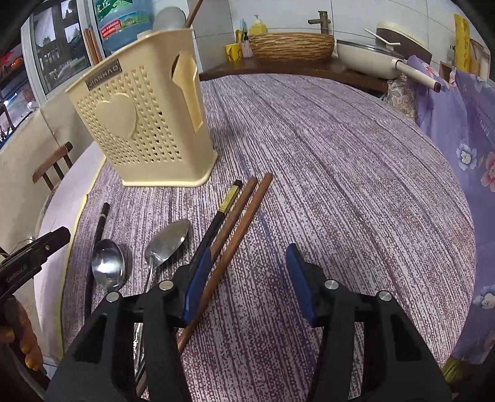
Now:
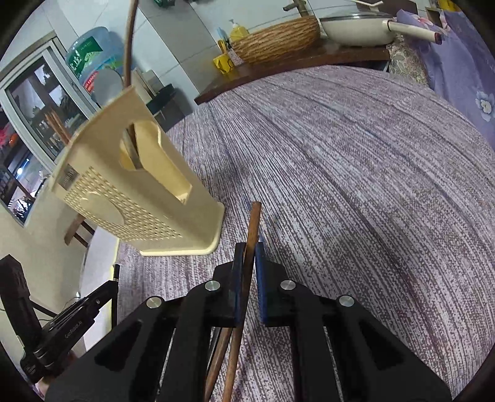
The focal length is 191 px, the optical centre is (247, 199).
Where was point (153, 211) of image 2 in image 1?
[171, 125]
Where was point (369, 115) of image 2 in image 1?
[353, 121]
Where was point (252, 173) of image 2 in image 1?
[247, 136]
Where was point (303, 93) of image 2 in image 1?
[302, 93]
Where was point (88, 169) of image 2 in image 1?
[137, 68]
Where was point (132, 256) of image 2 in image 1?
[111, 186]
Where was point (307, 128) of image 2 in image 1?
[299, 116]
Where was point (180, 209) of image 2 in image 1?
[191, 134]
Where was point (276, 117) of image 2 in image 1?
[275, 104]
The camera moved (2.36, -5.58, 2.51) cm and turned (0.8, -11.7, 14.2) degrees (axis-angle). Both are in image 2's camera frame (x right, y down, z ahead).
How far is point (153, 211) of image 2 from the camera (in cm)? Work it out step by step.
Same point in image 1: (171, 125)
Lens distortion: too large to triangulate
Depth ~ 12.8 cm
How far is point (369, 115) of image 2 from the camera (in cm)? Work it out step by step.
Same point in image 1: (353, 121)
Lens distortion: too large to triangulate
Depth ~ 19.4 cm
